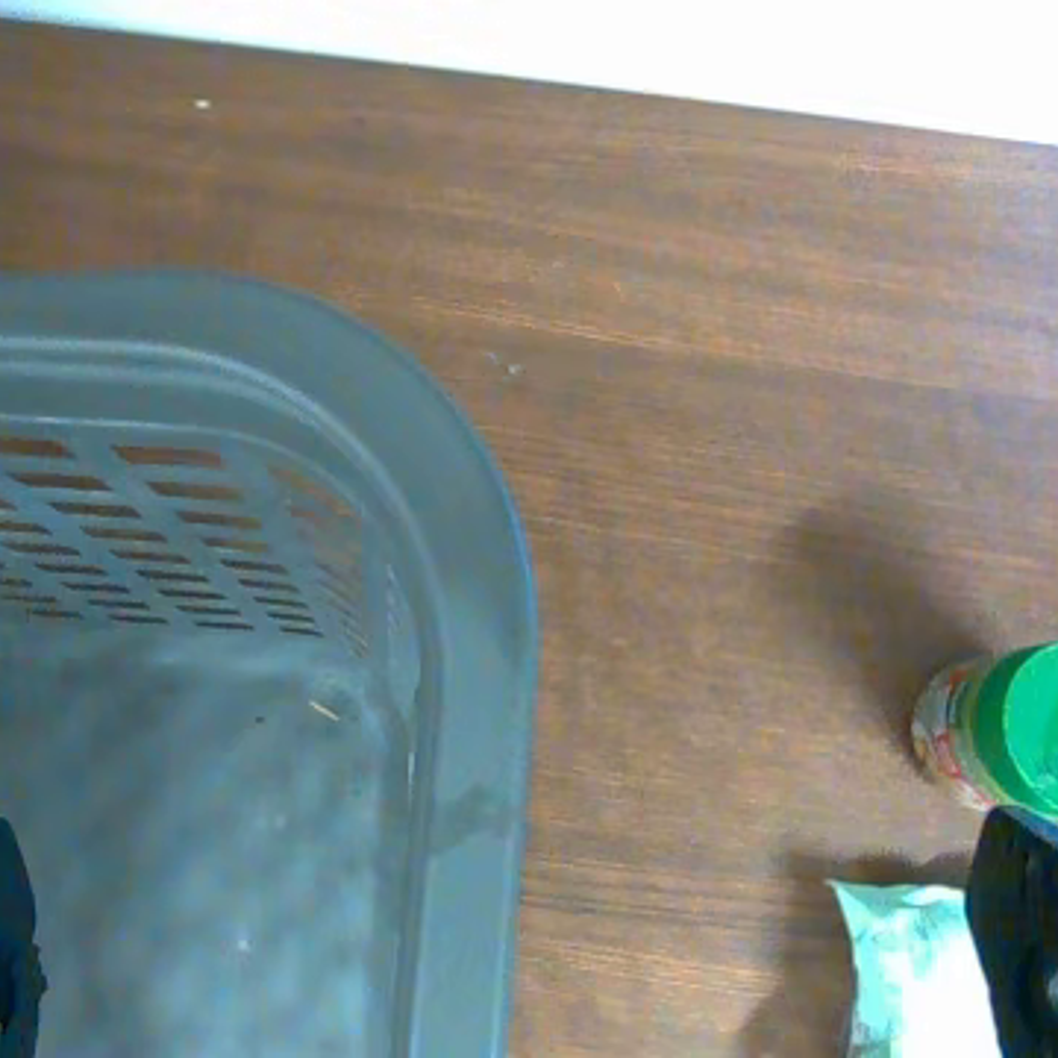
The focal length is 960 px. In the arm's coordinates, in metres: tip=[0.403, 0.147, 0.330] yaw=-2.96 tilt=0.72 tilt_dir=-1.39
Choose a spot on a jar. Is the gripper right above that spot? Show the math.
Jar: at (1047, 724)
Going straight down, the gripper lands at: (501, 840)
Offset right in the image ~ 0.202 m
Offset up in the image ~ 0.033 m
Image right, in the arm's axes = (cos(yaw), sin(yaw)) = (cos(-2.96), sin(-2.96)) = (-0.984, -0.181)
Image up, in the arm's axes = (-sin(yaw), cos(yaw)) = (0.181, -0.984)
Move = offset right * image right + offset up * image up = 0.202 * (-0.984, -0.181) + 0.033 * (0.181, -0.984) = (-0.193, -0.069) m
Target = tip + move = (0.403, 0.147) + (-0.193, -0.069) = (0.210, 0.078) m
Length of the move = sqrt((-0.193)**2 + (-0.069)**2) = 0.205 m
Lined up (within 0.02 m)? 0.205 >= 0.02, so no
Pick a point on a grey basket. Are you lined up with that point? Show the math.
Grey basket: at (48, 553)
Going straight down, the gripper lands at: (501, 840)
Offset right in the image ~ -0.153 m
Offset up in the image ~ 0.083 m
Image right, in the arm's axes = (cos(yaw), sin(yaw)) = (cos(-2.96), sin(-2.96)) = (-0.984, -0.181)
Image up, in the arm's axes = (-sin(yaw), cos(yaw)) = (0.181, -0.984)
Move = offset right * image right + offset up * image up = -0.153 * (-0.984, -0.181) + 0.083 * (0.181, -0.984) = (0.166, -0.054) m
Target = tip + move = (0.403, 0.147) + (0.166, -0.054) = (0.569, 0.093) m
Length of the move = sqrt(0.166**2 + (-0.054)**2) = 0.175 m
Lined up (within 0.02 m)? 0.175 >= 0.02, so no
